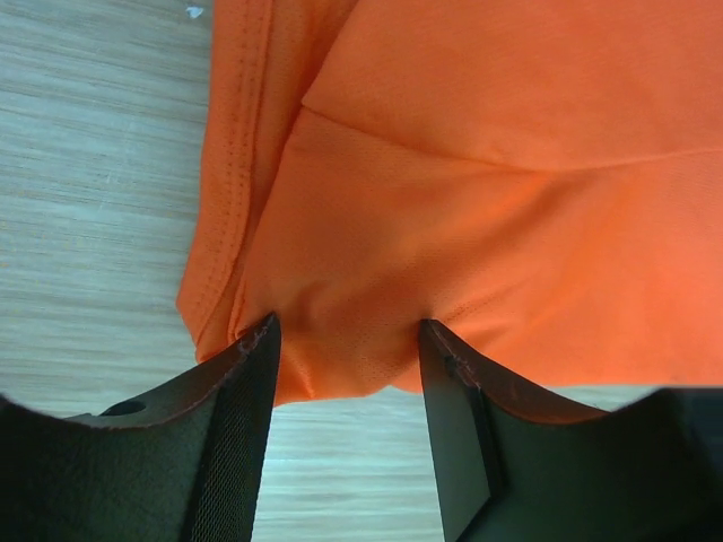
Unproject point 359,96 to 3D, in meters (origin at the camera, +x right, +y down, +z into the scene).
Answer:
(-0.001, -0.049, 0.123)

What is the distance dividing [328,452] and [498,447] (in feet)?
0.45

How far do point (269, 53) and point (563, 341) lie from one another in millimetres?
148

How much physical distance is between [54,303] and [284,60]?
10.3 centimetres

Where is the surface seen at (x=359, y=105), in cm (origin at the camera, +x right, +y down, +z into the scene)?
(-0.1, -4.7, 12.5)

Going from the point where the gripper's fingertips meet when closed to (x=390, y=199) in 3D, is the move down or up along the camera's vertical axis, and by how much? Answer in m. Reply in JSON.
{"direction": "up", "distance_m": 0.041}

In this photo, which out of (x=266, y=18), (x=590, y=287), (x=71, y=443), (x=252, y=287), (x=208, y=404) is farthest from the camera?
(x=590, y=287)

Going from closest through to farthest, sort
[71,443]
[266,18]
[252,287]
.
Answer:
1. [71,443]
2. [266,18]
3. [252,287]

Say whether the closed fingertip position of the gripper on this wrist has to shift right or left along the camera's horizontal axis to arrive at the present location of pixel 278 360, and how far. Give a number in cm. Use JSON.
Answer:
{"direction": "left", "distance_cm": 2.4}

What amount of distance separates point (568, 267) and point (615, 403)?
0.10m

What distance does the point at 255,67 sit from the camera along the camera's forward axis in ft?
0.38

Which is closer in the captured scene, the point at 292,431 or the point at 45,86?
the point at 45,86

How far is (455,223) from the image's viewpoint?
0.470 ft

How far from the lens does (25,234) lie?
0.13 meters

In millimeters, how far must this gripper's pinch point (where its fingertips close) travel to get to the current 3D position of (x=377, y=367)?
19

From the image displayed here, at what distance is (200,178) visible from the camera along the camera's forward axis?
5.05 inches

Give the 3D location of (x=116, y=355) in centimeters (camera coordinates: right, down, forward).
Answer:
(-8.4, 2.8, 15.1)

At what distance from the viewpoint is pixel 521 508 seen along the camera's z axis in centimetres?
6.6

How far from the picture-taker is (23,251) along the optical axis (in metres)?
0.13

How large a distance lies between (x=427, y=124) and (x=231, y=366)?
0.281 feet

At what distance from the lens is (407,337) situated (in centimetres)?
15.6

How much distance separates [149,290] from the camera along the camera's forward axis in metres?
0.14

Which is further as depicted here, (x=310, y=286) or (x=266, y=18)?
(x=310, y=286)

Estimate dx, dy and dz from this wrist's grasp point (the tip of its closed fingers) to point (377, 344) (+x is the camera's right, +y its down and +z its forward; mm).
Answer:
(9, 7, 5)

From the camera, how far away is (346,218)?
137mm

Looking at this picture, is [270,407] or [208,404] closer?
[208,404]

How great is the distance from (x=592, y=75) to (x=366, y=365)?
0.12 m
